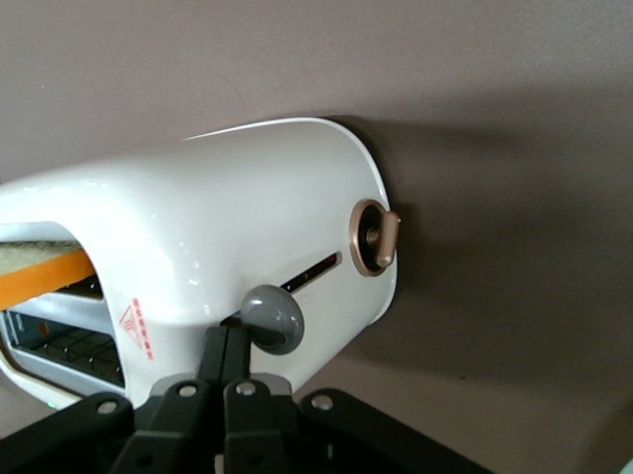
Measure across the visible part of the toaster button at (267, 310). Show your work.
True span: about 2.5 cm
Edges: (253, 288), (293, 350)
Apparent span = sqrt((293 - 253)^2 + (350 - 288)^2) = 74 px
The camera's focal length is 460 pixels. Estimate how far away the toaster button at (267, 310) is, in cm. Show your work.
Depth = focal length * true span / apparent span = 460 * 2.5 / 74 = 15.5 cm
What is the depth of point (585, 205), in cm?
21.1
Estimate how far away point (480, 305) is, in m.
0.251
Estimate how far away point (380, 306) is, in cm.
26.5
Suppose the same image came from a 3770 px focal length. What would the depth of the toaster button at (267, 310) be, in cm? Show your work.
Depth = focal length * true span / apparent span = 3770 * 2.5 / 74 = 127.4 cm
